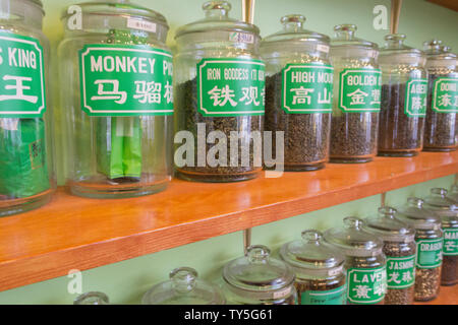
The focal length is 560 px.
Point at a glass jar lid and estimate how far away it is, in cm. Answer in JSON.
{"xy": [183, 290], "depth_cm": 94.7}
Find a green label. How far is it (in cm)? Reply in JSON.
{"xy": [125, 80], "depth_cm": 78.7}
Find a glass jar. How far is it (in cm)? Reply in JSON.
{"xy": [299, 93], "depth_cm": 98.7}
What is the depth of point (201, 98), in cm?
90.3
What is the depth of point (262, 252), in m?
1.020
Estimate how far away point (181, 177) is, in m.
0.959
